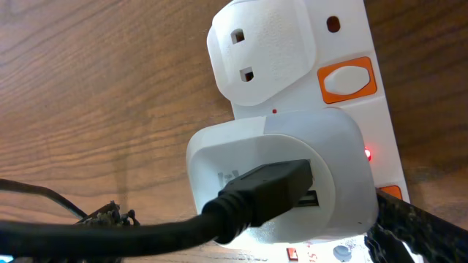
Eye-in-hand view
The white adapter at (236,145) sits 3.1cm from the gripper's fingertips.
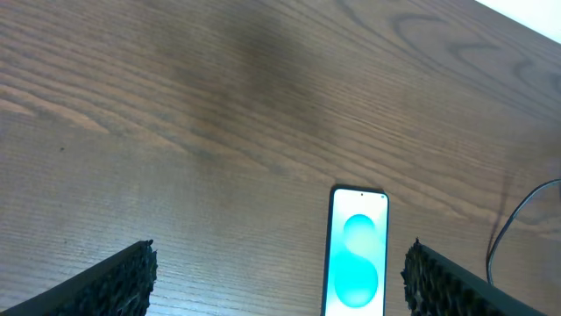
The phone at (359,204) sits 25.3cm from the gripper's fingertips.
